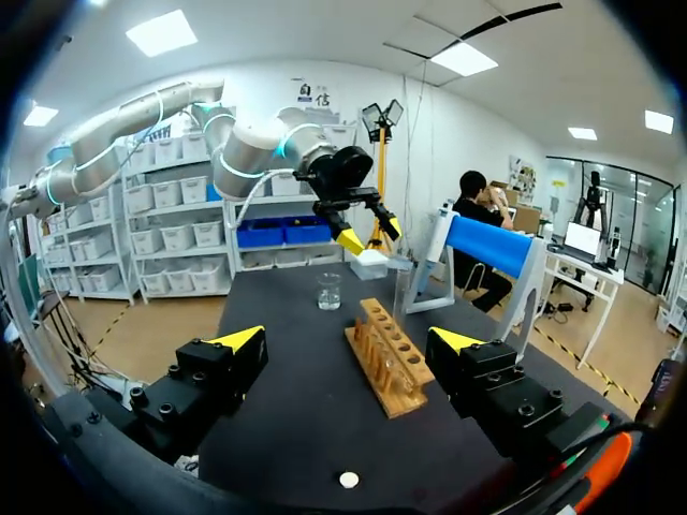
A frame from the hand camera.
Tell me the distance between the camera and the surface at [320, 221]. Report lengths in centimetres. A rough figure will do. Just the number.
236
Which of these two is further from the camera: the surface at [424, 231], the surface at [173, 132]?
surface at [424, 231]
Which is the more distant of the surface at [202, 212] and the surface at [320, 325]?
surface at [202, 212]
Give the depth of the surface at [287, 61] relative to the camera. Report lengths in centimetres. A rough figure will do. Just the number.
187
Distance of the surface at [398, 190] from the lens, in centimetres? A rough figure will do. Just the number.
274
